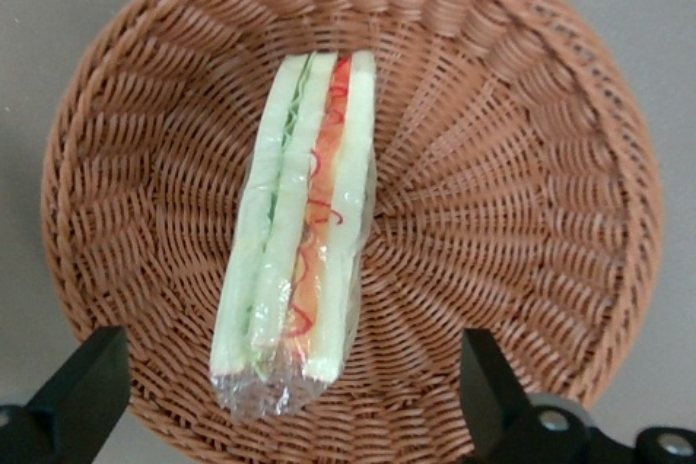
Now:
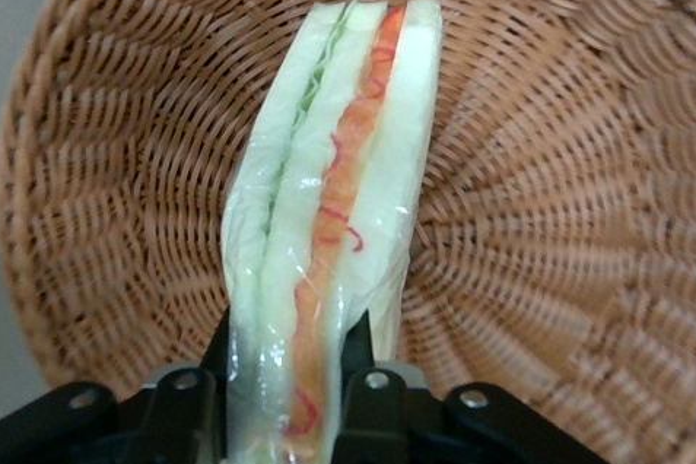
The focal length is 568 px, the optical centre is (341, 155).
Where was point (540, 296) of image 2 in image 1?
[469, 273]
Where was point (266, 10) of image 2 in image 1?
[252, 52]
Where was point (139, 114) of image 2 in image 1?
[152, 133]
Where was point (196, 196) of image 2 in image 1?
[197, 197]
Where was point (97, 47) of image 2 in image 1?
[123, 83]
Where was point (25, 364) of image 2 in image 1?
[54, 338]
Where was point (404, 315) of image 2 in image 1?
[364, 290]
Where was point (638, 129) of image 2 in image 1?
[540, 142]
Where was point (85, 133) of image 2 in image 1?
[112, 148]
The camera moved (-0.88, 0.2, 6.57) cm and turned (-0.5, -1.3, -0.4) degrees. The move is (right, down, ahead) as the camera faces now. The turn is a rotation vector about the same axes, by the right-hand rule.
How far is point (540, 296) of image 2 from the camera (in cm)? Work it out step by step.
Match in image 1: (469, 273)
Lens distortion: small
Corrected for the turn = (469, 273) rotated by (0.5, 1.3, 0.4) degrees = (482, 269)
Disparity in x = 482 - 540 = -58 px
Pixels from centre = 482 - 341 = 141 px
Depth = (focal length * move right - pixels from centre * move ahead) / disparity = (568 * (-0.88) - 141 * 6.57) / (-58) = (-499.84 - 926.37) / (-58) = -1426.21 / (-58) = 24.6 cm
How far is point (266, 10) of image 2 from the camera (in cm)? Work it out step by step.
Match in image 1: (252, 52)
Lens distortion: small
Corrected for the turn = (252, 52) rotated by (0.5, 1.3, 0.4) degrees = (266, 47)
Disparity in y = 47 - 10 = 37 px
Pixels from centre = 47 - 155 = -108 px
Depth = (focal length * move down - pixels from centre * move ahead) / disparity = (568 * 0.2 - (-108) * 6.57) / 37 = (113.6 - (-709.56)) / 37 = 823.16 / 37 = 22.2 cm
